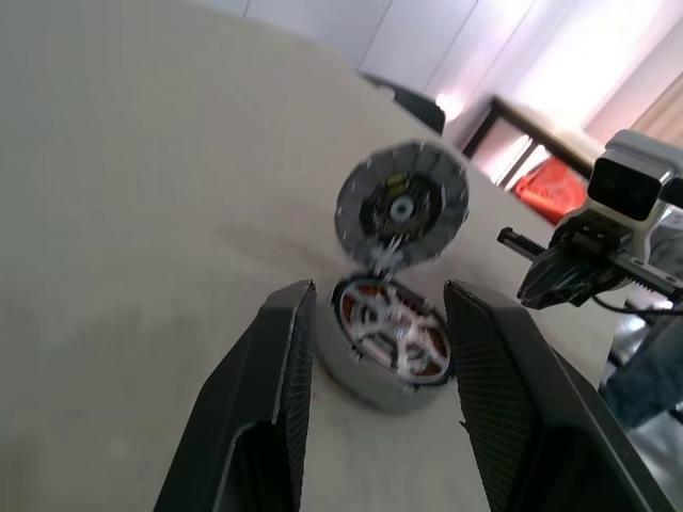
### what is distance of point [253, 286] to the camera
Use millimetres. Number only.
243

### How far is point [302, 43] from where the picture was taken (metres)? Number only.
0.774

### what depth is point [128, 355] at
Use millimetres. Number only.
174

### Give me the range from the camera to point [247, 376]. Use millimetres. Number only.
68

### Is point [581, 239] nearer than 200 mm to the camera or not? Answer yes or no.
No

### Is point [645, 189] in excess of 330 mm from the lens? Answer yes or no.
No

